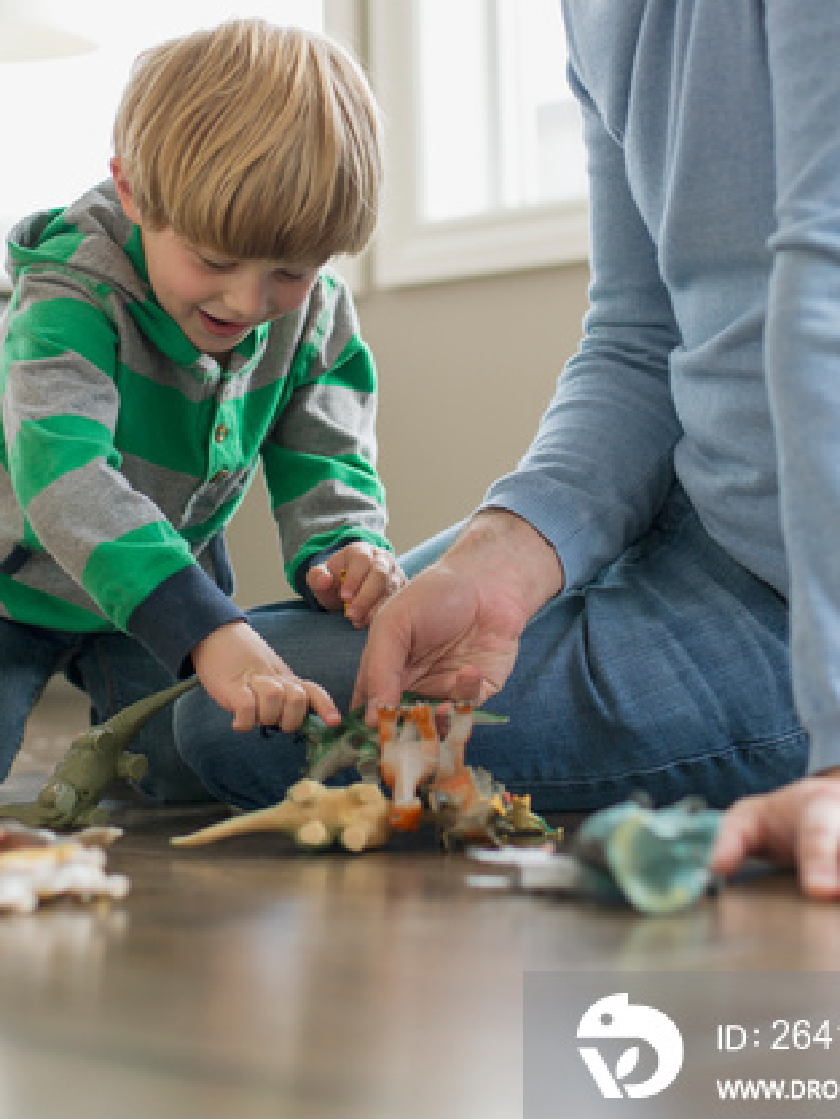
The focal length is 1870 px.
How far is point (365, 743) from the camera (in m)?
1.130
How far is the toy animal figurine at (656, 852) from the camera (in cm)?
80.6
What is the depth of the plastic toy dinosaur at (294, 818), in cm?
105.1
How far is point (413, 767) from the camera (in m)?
1.058
